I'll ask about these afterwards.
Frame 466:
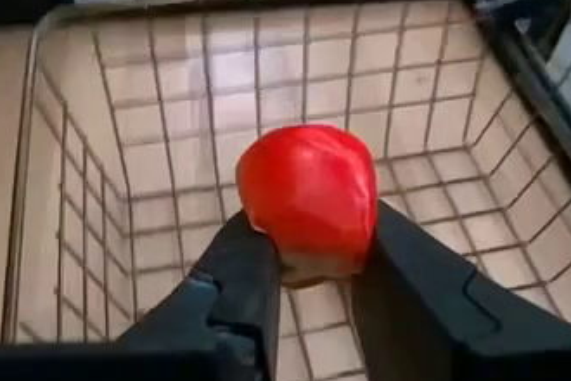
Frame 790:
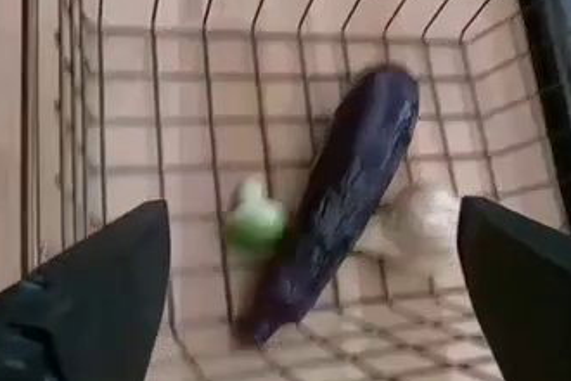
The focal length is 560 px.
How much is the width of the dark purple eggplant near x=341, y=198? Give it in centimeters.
3.3

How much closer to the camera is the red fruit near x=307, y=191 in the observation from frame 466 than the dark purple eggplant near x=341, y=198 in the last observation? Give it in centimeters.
17.7

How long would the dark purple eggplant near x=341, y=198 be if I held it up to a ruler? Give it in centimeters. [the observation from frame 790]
14.6

